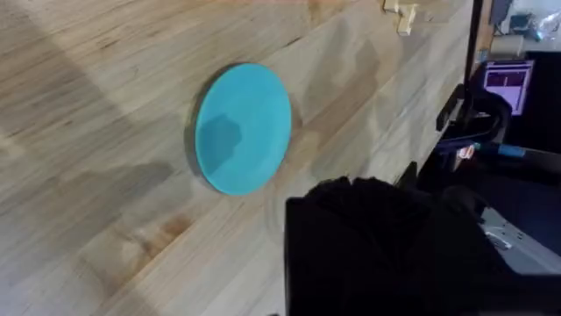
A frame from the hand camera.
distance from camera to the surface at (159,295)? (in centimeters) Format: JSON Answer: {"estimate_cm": 25.5}
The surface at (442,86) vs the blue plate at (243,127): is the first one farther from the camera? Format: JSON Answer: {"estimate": true}
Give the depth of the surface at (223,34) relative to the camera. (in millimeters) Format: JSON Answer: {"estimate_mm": 247}
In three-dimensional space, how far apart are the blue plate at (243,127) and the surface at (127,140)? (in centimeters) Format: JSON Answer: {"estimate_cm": 10.0}
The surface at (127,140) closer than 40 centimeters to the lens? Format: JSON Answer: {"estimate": true}
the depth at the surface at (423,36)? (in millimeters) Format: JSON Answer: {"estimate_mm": 586}
